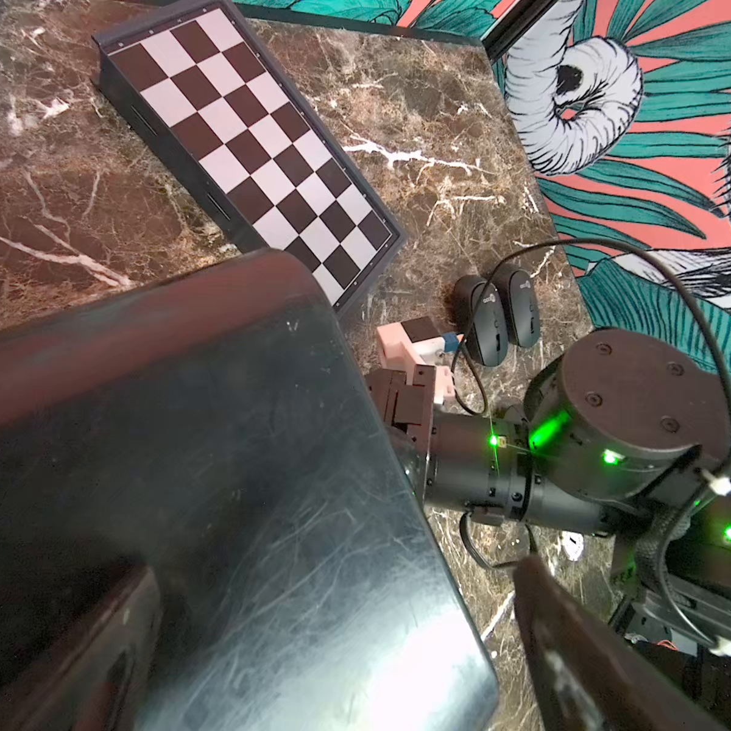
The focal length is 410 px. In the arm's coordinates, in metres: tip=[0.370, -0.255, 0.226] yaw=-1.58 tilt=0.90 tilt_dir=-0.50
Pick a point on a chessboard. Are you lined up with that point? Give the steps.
Chessboard: pixel (192, 62)
Going straight down, the gripper lands at: (291, 569)
Offset right in the picture ≈ -0.026 m
Offset up in the picture ≈ 0.306 m
Picture right, in the arm's axes = (cos(yaw), sin(yaw)) = (cos(-1.58), sin(-1.58)) = (-0.009, -1.000)
Picture up, in the arm's axes = (-sin(yaw), cos(yaw)) = (1.000, -0.009)
Move = offset right · picture right + offset up · picture up = -0.026 · (-0.009, -1.000) + 0.306 · (1.000, -0.009) = (0.306, 0.023) m
Goal = tip + move = (0.370, -0.255) + (0.306, 0.023) = (0.676, -0.232) m
Distance to move = √(0.306² + 0.023²) = 0.307 m
Lined up (within 0.02 m)? 0.307 ≥ 0.02, so no
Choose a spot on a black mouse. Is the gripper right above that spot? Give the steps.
Black mouse: pixel (488, 346)
Going straight down, the gripper lands at: (291, 569)
Offset right in the picture ≈ 0.297 m
Offset up in the picture ≈ 0.156 m
Picture right, in the arm's axes = (cos(yaw), sin(yaw)) = (cos(-1.58), sin(-1.58)) = (-0.009, -1.000)
Picture up, in the arm's axes = (-sin(yaw), cos(yaw)) = (1.000, -0.009)
Move = offset right · picture right + offset up · picture up = 0.297 · (-0.009, -1.000) + 0.156 · (1.000, -0.009) = (0.153, -0.298) m
Goal = tip + move = (0.370, -0.255) + (0.153, -0.298) = (0.523, -0.553) m
Distance to move = √(0.153² + (-0.298)²) = 0.335 m
Lined up (within 0.02 m)? 0.335 ≥ 0.02, so no
